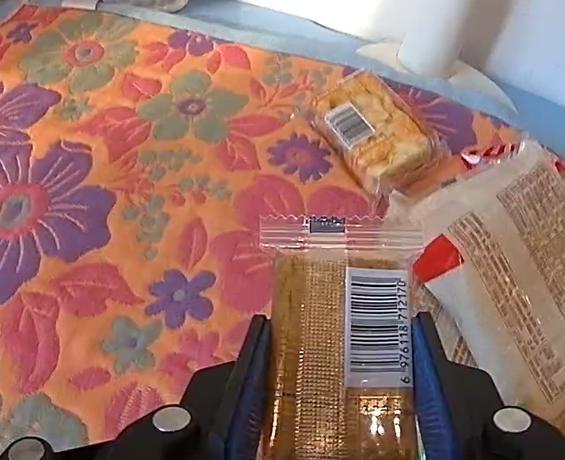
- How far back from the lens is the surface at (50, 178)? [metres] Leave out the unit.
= 0.266
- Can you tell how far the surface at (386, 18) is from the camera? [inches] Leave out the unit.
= 17.4
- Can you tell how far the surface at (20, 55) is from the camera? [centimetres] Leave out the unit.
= 33.9
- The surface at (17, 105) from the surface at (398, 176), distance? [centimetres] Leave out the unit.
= 26.4
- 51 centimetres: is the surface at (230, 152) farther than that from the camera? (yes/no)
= No
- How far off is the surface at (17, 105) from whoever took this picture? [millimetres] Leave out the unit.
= 302
